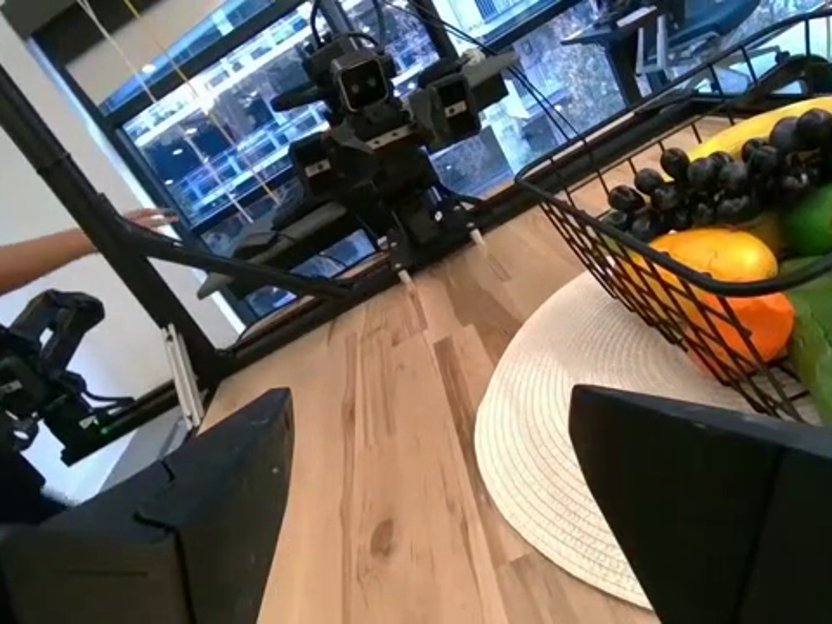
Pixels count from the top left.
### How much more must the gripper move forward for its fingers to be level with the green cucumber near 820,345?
Around 14.0 cm forward.

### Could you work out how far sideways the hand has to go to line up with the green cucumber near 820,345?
Just about 19.0 cm right.

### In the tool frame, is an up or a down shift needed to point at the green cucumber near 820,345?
It's down.

